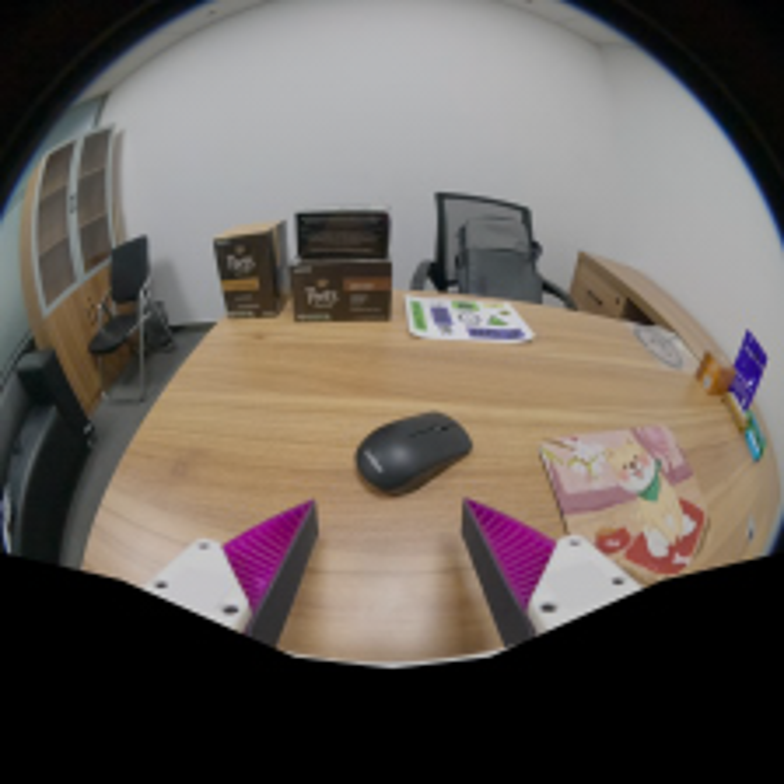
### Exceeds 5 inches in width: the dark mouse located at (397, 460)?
No.

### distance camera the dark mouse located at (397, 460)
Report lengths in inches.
9.4 inches.

